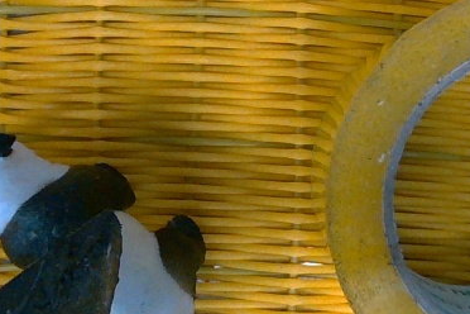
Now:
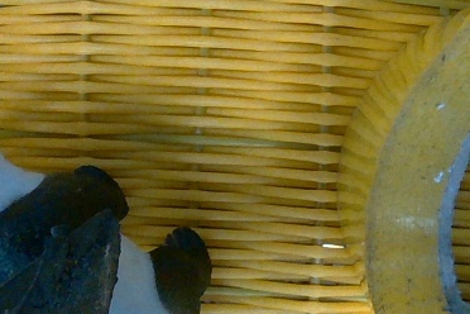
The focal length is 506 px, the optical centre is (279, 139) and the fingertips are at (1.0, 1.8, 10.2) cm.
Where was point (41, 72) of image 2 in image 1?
[61, 86]
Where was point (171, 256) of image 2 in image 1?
[171, 236]
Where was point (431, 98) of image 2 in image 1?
[373, 96]
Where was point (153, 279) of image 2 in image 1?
[157, 250]
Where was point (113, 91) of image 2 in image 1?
[122, 101]
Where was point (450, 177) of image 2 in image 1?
[390, 158]
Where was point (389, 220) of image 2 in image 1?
[344, 192]
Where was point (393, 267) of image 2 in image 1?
[348, 230]
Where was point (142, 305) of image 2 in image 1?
[149, 269]
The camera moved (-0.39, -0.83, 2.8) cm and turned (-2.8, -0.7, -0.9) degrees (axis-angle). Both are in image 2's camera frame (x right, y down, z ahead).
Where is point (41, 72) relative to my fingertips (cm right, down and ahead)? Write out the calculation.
Same point in image 1: (61, 86)
Lens distortion: small
Corrected for the turn = (61, 86) rotated by (2.8, 0.7, 0.9) degrees = (68, 58)
Parallax in x = 68 - 41 = 27 px
Pixels from centre = 68 - 279 = -211 px
Depth = (focal length * move right - pixels from centre * move ahead) / parallax = (506 * (-0.39) - (-211) * 2.8) / 27 = (-197.34 - (-590.8)) / 27 = 393.46 / 27 = 14.6 cm
Right of the camera = (x - centre x) * depth / focal length = (41 - 279) * 14.6 / 506 = -6.9 cm
Down from the camera = (y - centre y) * depth / focal length = (72 - 139) * 14.6 / 506 = -1.9 cm
From the fingertips = (right, down, depth) - fingertips = (-6.9, -1.9, 14.6) - (1.0, 1.8, 10.2) = (-7.9, -3.7, 4.4) cm
Between the fingers? no
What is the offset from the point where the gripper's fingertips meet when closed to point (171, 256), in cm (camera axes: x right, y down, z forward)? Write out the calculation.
Same point in image 1: (171, 236)
Lens distortion: small
Corrected for the turn = (171, 236) rotated by (2.8, 0.7, 0.9) degrees = (177, 209)
Parallax in y = 209 - 256 = -47 px
Pixels from centre = 209 - 139 = 70 px
Depth = (focal length * move down - pixels from centre * move ahead) / parallax = (506 * (-0.83) - 70 * 2.8) / (-47) = (-419.98 - 196) / (-47) = -615.98 / (-47) = 13.1 cm
Right of the camera = (x - centre x) * depth / focal length = (171 - 279) * 13.1 / 506 = -2.8 cm
Down from the camera = (y - centre y) * depth / focal length = (256 - 139) * 13.1 / 506 = 3.0 cm
From the fingertips = (right, down, depth) - fingertips = (-2.8, 3.0, 13.1) - (1.0, 1.8, 10.2) = (-3.8, 1.2, 2.9) cm
Between the fingers? no
